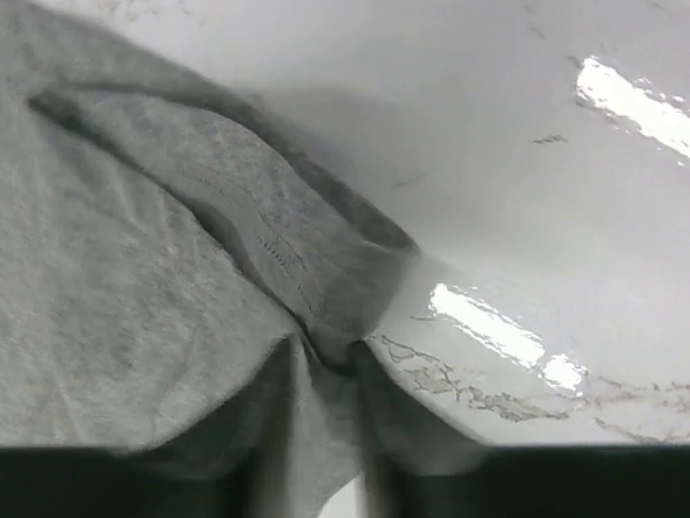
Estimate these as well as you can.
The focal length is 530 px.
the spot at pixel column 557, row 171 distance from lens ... 16 centimeters
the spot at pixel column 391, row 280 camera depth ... 19 centimeters
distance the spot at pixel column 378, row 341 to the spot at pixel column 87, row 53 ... 15 centimeters
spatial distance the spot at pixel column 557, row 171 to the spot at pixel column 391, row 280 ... 6 centimeters
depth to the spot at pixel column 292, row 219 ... 18 centimeters
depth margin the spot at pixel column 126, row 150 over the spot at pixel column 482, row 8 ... 4 centimeters
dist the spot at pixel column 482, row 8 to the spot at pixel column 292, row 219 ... 9 centimeters
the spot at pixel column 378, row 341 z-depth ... 20 centimeters
